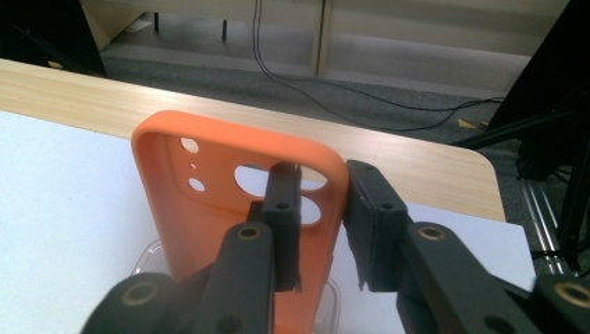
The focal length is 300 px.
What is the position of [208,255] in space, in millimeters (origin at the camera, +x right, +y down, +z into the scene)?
(-40, 41, 140)

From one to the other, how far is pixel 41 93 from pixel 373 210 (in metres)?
0.459

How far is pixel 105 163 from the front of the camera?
0.276m

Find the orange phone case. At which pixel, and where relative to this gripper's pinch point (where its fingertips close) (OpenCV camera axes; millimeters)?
(209, 209), offset (-40, 9, -1)

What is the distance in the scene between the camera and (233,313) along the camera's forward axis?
4.9 cm

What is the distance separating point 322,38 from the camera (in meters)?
1.332

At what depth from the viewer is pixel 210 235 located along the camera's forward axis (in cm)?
12.6

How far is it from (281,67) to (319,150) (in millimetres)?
1566

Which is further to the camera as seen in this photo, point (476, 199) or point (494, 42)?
point (494, 42)

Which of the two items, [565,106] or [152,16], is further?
[152,16]

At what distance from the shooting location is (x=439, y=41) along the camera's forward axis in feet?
4.057

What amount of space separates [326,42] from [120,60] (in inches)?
42.81

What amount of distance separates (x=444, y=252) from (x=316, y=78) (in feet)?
5.011

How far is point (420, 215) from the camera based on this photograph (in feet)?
0.824

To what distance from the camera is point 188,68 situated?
1.552 m

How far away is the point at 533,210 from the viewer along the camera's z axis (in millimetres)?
1075

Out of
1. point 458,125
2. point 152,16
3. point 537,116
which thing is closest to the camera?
point 537,116

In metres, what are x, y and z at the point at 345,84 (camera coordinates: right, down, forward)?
(0.254, -0.406, 1.495)
